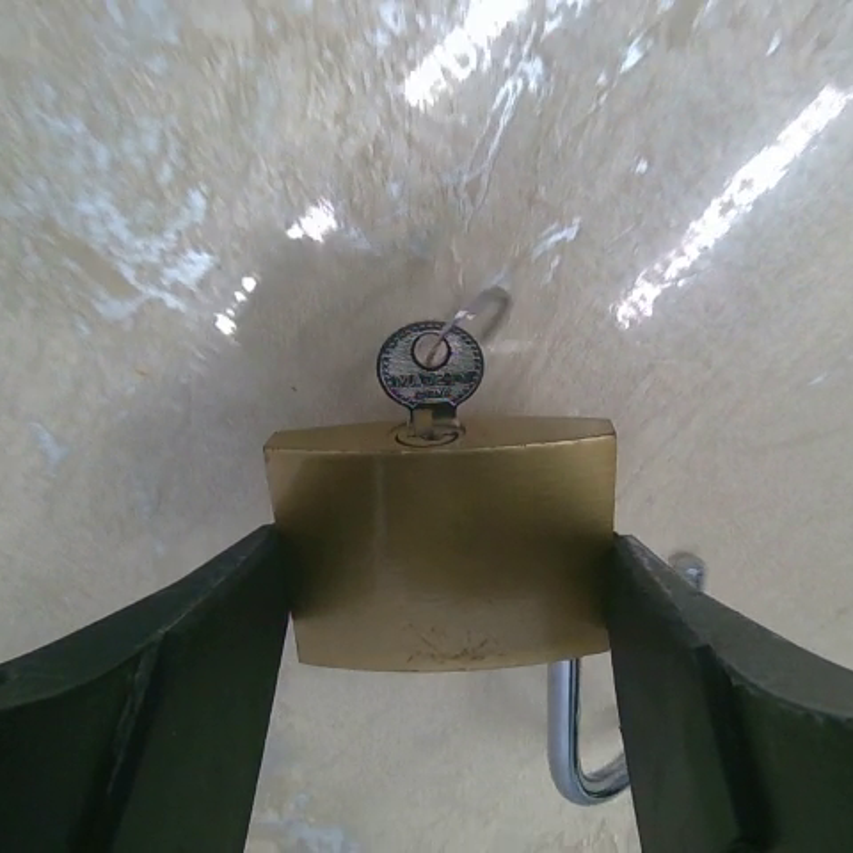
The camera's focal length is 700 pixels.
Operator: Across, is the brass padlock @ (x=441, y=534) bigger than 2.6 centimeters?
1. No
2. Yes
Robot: 2
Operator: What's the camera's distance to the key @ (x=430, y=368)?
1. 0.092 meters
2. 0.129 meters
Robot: 2
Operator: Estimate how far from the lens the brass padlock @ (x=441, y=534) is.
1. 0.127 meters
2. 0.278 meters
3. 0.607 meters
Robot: 1
